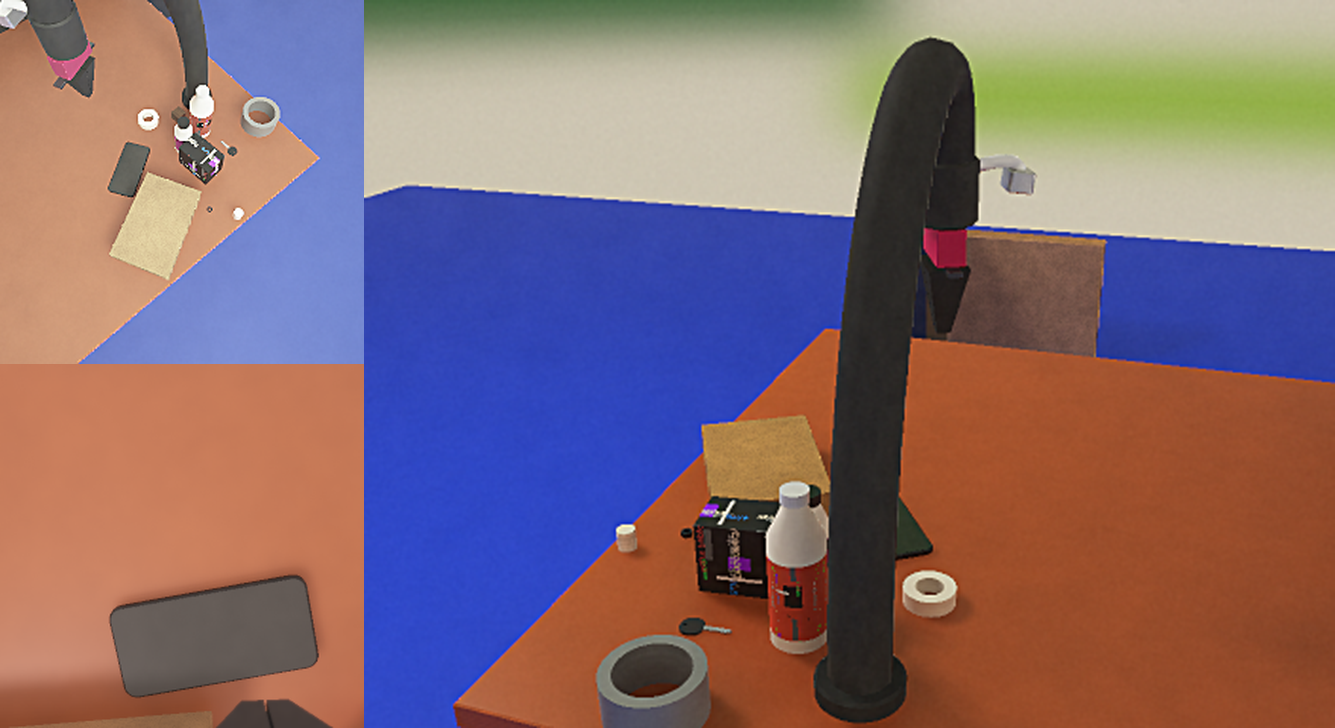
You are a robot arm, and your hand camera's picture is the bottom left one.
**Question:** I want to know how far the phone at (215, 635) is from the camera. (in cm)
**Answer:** 42.4 cm

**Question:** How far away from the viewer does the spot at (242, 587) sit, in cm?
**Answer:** 41.7 cm

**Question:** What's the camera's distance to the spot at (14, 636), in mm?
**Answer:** 448 mm

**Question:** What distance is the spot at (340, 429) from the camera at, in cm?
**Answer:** 39.8 cm

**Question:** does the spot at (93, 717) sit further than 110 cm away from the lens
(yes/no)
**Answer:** no

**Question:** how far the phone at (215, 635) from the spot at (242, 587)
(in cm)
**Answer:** 4.3 cm

